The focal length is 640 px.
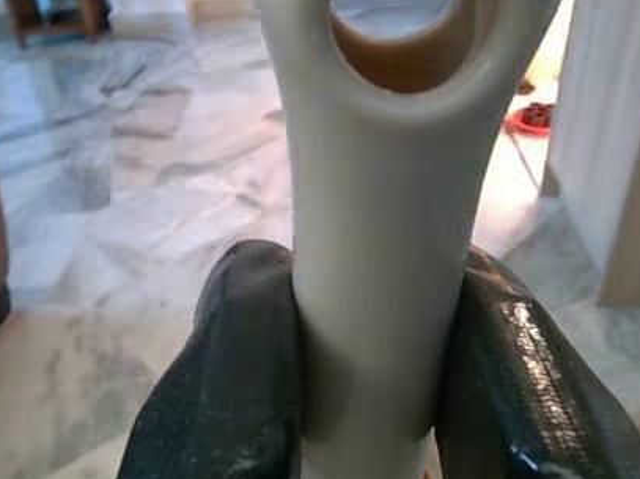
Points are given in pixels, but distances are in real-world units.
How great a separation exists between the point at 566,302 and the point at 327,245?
123.0 centimetres

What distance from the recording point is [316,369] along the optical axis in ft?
0.26

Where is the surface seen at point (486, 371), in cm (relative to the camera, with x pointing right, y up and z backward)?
(1.8, -1.4, -7.0)

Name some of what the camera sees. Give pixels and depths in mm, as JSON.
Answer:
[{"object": "looped broom handle", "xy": [398, 171], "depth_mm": 63}]

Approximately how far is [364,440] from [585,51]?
128.2 centimetres

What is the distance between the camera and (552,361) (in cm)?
6.8

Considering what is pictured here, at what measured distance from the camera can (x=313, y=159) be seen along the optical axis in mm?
66

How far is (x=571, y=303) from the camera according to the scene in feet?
3.94

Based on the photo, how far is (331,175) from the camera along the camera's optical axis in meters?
0.07

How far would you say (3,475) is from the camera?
97.1cm

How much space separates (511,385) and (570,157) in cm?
134.3

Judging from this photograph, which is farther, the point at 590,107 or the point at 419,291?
the point at 590,107

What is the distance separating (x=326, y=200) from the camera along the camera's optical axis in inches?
2.65

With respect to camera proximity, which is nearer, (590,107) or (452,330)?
(452,330)

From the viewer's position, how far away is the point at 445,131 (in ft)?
0.20

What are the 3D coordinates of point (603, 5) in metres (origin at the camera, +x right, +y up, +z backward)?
(0.496, 0.411, -1.126)
